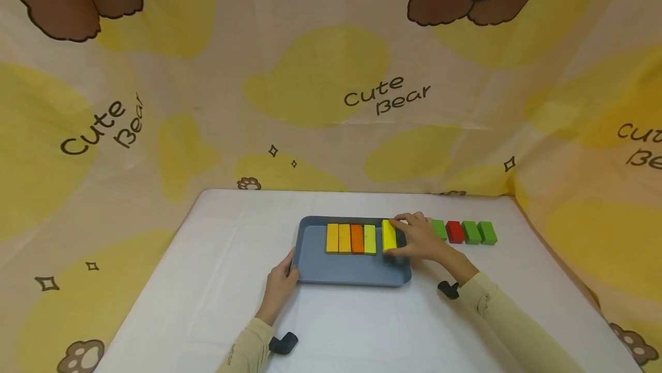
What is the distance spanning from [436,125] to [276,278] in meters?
0.525

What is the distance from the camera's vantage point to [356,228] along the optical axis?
0.654 metres

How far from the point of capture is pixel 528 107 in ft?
1.781

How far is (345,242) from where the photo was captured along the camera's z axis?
627 millimetres

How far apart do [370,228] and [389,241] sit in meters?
0.085

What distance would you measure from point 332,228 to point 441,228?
0.286 metres

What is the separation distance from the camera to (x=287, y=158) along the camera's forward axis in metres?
0.678

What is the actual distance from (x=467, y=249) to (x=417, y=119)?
382mm

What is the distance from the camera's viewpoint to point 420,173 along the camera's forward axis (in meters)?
0.677

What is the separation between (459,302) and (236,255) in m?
0.520

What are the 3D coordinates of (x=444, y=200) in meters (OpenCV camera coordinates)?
(0.330, 0.050, 0.735)

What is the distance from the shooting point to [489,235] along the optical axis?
0.619m

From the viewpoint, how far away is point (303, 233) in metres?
0.668

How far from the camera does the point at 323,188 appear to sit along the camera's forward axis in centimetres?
77.6

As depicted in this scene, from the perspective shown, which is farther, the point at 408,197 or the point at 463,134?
the point at 408,197

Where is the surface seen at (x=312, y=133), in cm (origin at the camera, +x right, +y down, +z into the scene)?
(-5.7, -14.4, 61.1)

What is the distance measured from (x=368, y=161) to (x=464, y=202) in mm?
329

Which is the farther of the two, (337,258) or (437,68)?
(337,258)

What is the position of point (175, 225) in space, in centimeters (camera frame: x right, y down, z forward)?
(-42.8, 11.9, 65.7)

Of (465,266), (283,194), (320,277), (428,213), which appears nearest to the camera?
(465,266)

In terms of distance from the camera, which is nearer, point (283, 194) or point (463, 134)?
point (463, 134)

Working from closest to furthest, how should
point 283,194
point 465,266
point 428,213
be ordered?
point 465,266, point 428,213, point 283,194

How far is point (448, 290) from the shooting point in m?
0.496
